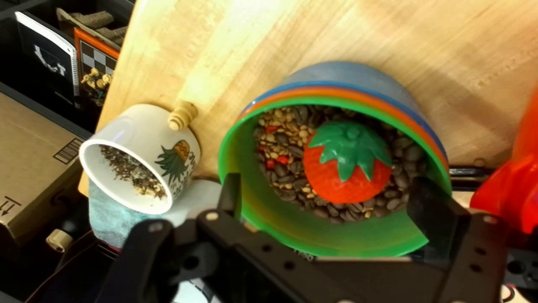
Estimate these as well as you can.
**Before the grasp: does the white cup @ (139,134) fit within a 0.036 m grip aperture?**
No.

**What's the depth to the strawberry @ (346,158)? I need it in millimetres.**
156 mm.

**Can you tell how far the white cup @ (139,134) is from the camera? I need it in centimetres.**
22.8 cm.

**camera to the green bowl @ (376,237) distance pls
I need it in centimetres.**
18.8 cm.

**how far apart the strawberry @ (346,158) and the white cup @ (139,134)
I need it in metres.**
0.154 m.

